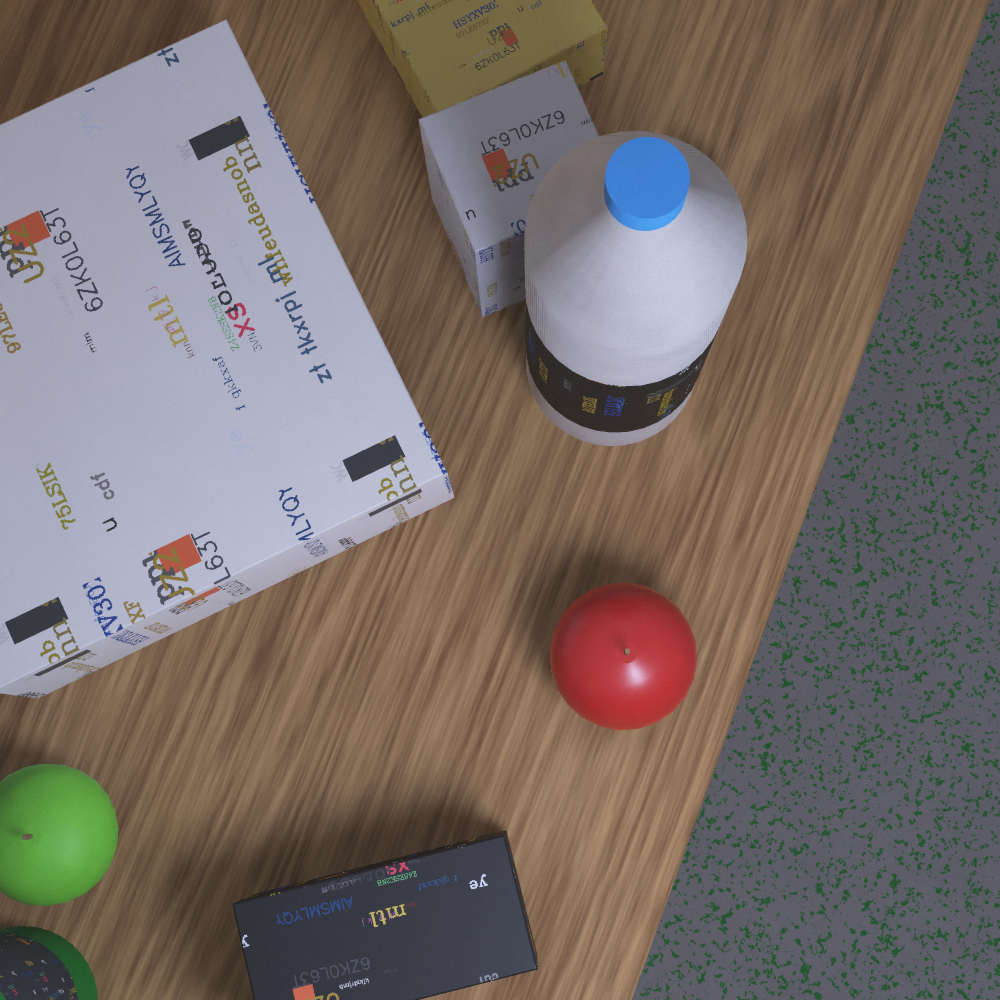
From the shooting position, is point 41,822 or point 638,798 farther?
point 638,798

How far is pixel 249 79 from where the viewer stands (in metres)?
0.925

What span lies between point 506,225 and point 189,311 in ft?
0.521

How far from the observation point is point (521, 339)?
992mm

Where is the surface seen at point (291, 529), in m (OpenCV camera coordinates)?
(-0.097, 0.014, 0.895)

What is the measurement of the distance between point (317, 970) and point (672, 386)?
31.2 centimetres

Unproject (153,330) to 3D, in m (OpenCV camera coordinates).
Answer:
(-0.164, -0.080, 0.909)

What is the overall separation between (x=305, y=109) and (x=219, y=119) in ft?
0.318

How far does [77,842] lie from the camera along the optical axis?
2.967ft

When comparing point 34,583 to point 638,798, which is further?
point 638,798

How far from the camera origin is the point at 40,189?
919mm

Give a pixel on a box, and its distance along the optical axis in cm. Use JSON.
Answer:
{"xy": [391, 927], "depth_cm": 88.4}

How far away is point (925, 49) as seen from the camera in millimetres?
1010

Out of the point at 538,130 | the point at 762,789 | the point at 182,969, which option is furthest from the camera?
the point at 762,789

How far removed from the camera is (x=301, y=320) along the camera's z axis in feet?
2.980

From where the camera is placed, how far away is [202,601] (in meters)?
0.922

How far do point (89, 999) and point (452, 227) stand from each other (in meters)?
0.414

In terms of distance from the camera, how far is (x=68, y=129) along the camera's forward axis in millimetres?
923
